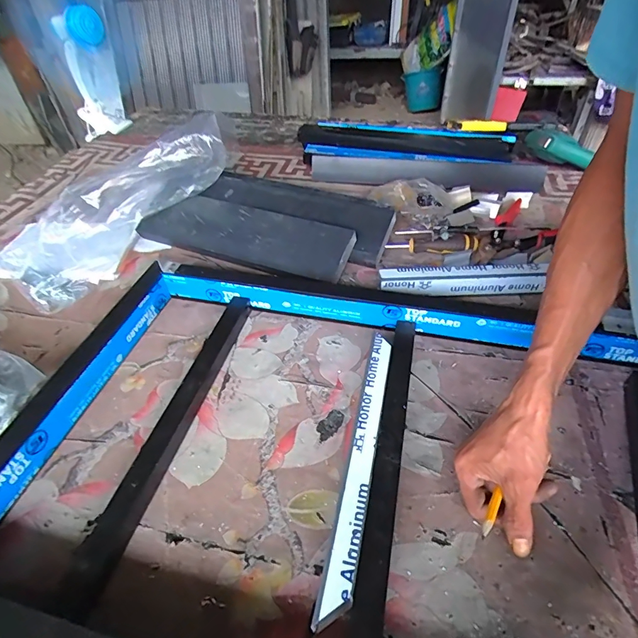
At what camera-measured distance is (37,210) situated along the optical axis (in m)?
0.805

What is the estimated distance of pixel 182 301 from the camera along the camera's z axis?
0.588m

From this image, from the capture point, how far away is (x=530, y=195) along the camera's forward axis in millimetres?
740

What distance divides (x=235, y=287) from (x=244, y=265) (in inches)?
3.27

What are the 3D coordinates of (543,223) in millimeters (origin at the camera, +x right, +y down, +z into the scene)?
(407, -174, 719)

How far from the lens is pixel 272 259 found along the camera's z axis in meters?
0.620

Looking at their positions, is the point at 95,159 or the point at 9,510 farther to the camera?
the point at 95,159

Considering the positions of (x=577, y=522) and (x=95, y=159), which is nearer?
(x=577, y=522)

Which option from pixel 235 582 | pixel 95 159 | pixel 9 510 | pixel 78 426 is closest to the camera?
pixel 235 582

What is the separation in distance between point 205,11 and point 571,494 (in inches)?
100.25

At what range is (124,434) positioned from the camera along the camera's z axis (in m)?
0.445

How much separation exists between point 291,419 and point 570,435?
0.988ft

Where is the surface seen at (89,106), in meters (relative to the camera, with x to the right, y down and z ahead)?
(-0.585, -0.540, 1.009)

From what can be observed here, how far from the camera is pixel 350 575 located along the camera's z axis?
0.308 metres

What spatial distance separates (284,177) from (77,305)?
1.604 ft

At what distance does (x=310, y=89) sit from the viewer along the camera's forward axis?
95.23 inches

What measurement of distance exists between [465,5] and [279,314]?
2225mm

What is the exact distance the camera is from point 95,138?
3.395 ft

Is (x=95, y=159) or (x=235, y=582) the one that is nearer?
(x=235, y=582)

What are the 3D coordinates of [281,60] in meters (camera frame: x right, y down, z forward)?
(-0.208, -1.436, 2.201)

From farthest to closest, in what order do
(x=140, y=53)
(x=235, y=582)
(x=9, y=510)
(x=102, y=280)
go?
(x=140, y=53) > (x=102, y=280) > (x=9, y=510) > (x=235, y=582)

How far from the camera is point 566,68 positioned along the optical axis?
2.135 metres

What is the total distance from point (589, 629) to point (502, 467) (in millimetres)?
129
